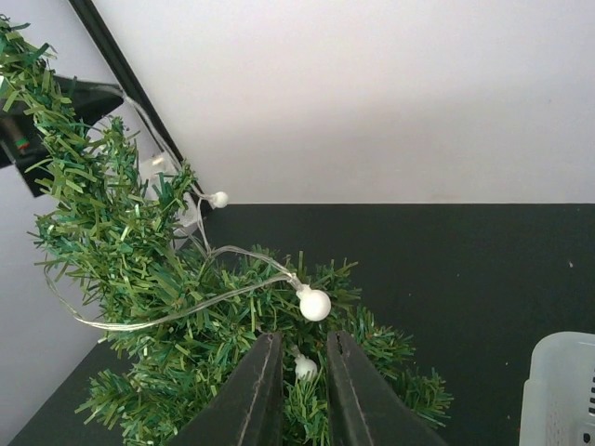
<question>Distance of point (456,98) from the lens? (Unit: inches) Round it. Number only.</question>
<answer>22</answer>
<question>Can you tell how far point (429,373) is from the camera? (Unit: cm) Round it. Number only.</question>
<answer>47</answer>
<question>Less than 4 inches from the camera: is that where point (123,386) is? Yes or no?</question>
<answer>no</answer>
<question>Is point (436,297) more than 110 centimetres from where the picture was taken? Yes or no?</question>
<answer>no</answer>
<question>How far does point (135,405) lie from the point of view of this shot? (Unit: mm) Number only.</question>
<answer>206</answer>
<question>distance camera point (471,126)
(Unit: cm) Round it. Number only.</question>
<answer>59</answer>
